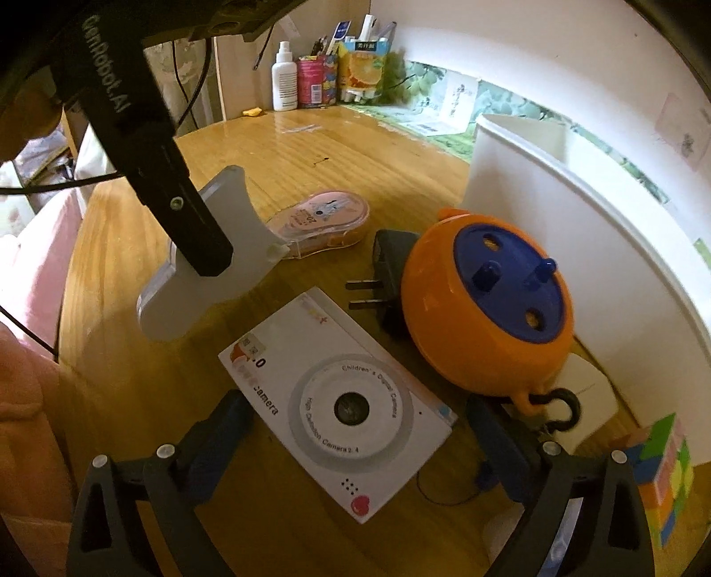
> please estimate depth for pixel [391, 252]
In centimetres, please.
13.5
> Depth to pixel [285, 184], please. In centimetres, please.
21.0
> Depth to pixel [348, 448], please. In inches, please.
3.3
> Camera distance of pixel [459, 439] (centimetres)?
10.8
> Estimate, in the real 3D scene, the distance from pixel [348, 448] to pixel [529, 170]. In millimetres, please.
157
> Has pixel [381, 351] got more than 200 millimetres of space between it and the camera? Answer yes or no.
no
